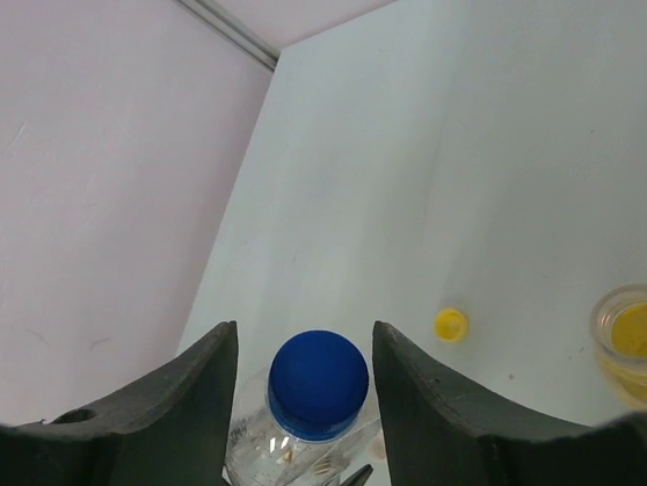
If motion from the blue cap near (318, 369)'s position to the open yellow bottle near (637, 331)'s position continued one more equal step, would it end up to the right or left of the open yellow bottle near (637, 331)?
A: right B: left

A

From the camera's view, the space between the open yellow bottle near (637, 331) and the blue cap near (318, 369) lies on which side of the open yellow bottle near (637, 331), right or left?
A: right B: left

B

